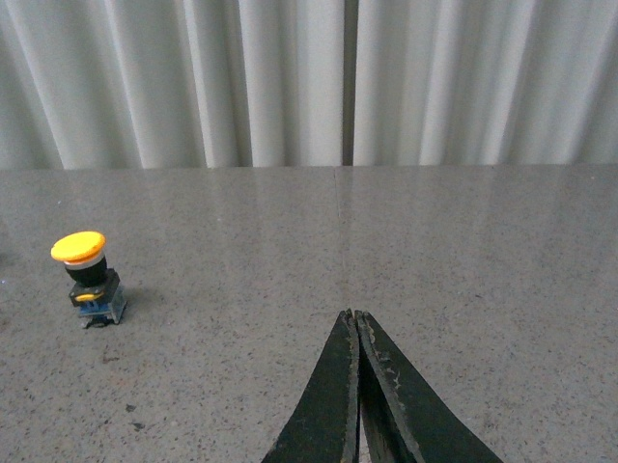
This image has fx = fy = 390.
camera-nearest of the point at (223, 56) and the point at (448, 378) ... The point at (448, 378).
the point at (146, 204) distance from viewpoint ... 534 mm.
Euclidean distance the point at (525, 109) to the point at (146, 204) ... 623 mm.
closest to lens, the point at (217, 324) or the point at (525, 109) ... The point at (217, 324).
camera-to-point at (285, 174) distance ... 621 mm.
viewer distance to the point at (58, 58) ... 594 mm.
